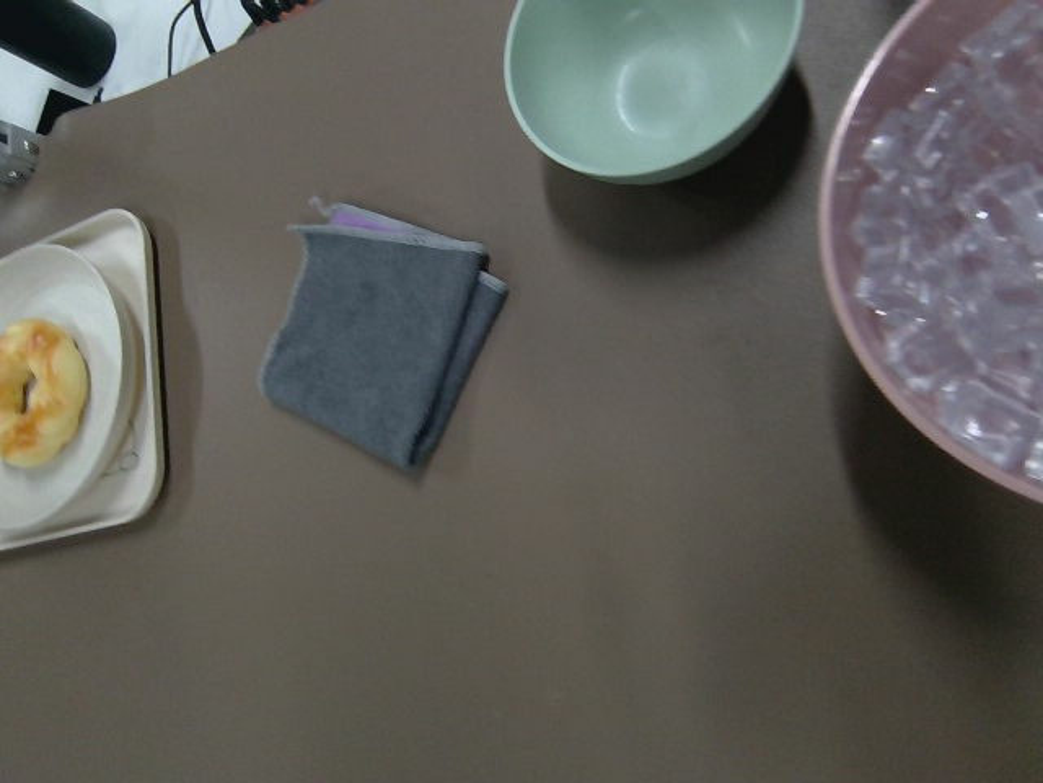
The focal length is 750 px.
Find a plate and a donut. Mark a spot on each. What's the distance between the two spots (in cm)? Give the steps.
Plate: pixel (49, 281), depth ≈ 54.6 cm
Donut: pixel (41, 362), depth ≈ 51.5 cm
Offset in the image plane ≈ 6.2 cm
Depth offset = 54.6 − 51.5 = 3.1 cm
Total distance = √(offset in the image plane² + depth offset²) = √(6.2² + 3.1²) = 6.9 cm
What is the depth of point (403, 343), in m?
0.418
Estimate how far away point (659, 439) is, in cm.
35.9
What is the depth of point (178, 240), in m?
0.508
